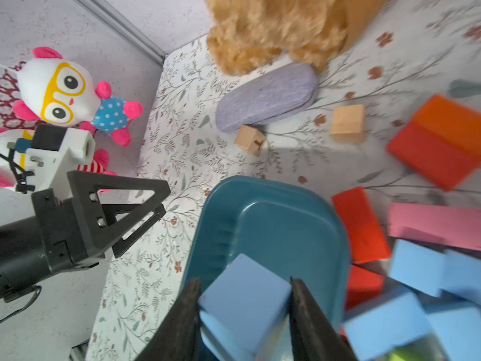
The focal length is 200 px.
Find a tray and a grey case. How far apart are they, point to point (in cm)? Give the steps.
Tray: at (268, 220), depth: about 26.6 cm
Grey case: at (278, 94), depth: about 25.6 cm
Gap across the image: about 15.1 cm
Depth gap = 26.6 - 25.6 = 1.0 cm
Distance = sqrt(gap across the image^2 + depth gap^2) = sqrt(15.1^2 + 1.0^2) = 15.1 cm
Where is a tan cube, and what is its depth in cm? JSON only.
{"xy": [348, 132], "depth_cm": 20.6}
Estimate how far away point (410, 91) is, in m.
0.21
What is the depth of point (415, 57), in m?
0.21
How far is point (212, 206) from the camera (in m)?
0.26
